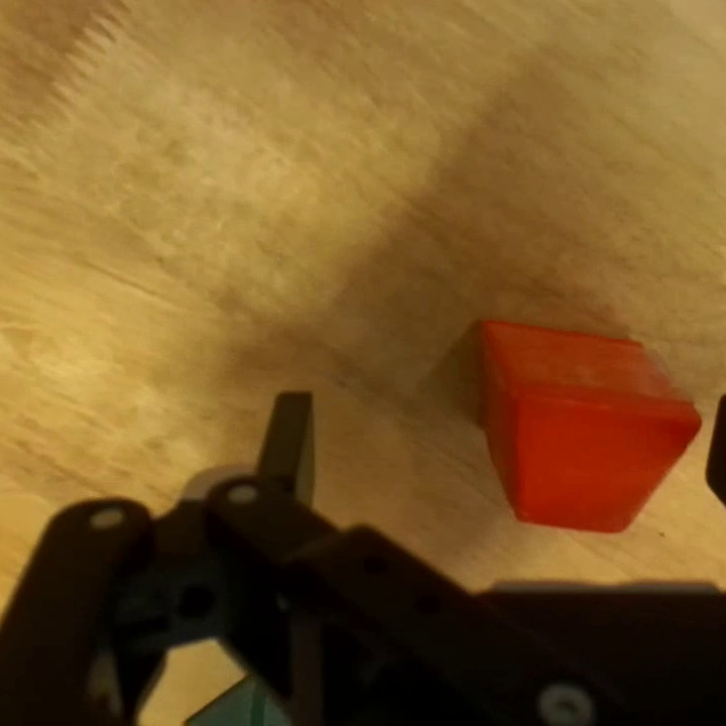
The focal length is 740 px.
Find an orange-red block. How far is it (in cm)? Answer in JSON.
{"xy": [593, 425], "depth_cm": 14.5}
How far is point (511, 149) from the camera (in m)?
0.161
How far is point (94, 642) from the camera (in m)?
0.083
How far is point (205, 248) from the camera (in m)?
0.166
